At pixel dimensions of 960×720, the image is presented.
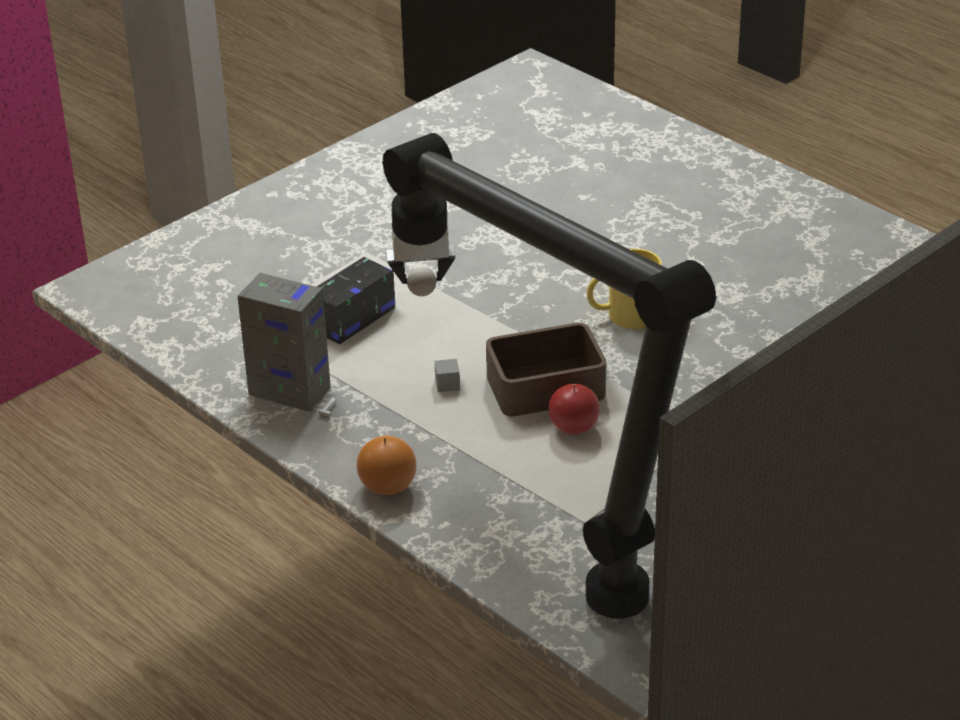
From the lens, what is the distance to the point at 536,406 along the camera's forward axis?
287.6cm

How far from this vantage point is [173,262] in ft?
10.549

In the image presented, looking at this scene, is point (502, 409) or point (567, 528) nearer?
point (567, 528)

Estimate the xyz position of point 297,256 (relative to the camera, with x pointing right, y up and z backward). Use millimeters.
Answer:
(-290, 165, -3221)

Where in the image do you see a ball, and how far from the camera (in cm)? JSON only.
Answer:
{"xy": [421, 281], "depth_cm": 267.4}

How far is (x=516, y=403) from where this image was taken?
2864 mm

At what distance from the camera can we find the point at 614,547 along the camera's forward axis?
2.467 m

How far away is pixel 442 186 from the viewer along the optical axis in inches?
96.85

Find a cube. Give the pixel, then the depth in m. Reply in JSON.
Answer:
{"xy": [447, 375], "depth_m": 2.910}

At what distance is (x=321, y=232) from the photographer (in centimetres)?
327.6

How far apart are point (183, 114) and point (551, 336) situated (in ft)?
6.512

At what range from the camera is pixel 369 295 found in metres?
3.034

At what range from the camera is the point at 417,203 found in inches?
100.32

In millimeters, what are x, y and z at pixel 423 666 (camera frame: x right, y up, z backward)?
(-105, -569, -3757)

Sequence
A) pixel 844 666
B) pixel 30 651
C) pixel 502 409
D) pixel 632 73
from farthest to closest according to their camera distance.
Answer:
pixel 632 73 → pixel 30 651 → pixel 502 409 → pixel 844 666

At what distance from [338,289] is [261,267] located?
0.747 feet

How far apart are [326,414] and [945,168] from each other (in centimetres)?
270.7

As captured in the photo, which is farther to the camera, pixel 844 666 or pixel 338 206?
pixel 338 206

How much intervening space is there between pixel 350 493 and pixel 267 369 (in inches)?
9.82
